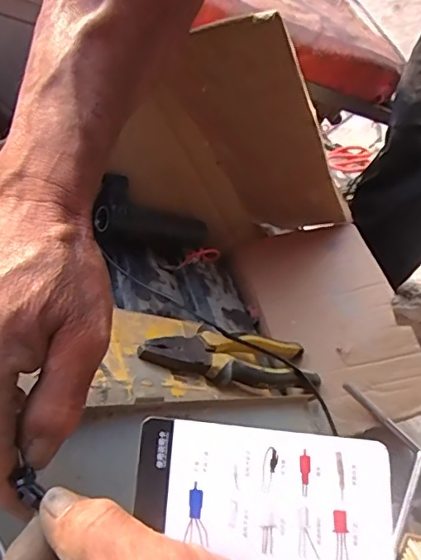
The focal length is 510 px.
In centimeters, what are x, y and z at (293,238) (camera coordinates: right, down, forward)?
(9.9, -5.1, 64.9)

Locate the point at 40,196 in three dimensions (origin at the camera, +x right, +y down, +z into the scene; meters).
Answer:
(-0.079, -0.039, 0.231)

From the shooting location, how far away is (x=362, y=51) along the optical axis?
0.644 meters

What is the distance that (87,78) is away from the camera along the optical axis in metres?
0.250

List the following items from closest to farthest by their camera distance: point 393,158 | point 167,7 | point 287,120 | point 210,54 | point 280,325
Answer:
point 167,7
point 210,54
point 287,120
point 280,325
point 393,158

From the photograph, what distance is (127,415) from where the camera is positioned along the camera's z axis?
0.336 m

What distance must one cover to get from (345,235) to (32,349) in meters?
0.499

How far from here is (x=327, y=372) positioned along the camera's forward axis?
0.521m

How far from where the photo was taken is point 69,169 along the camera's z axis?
23.6cm

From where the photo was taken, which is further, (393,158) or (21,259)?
(393,158)

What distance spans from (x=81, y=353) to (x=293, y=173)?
0.410 m

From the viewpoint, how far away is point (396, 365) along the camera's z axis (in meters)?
0.523

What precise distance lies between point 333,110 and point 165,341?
16.41 inches

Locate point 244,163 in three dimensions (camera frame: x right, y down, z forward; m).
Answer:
(0.035, -0.128, 0.576)

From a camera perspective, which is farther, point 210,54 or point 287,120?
point 287,120

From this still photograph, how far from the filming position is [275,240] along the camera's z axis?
64.9cm

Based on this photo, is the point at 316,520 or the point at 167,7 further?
the point at 167,7

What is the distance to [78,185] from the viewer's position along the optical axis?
238 mm

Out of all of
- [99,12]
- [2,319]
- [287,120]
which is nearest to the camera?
[2,319]

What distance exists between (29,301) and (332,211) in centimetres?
48.0

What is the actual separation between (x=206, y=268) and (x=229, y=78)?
211mm

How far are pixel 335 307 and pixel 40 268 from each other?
0.415 m

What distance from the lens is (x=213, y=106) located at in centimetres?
50.5
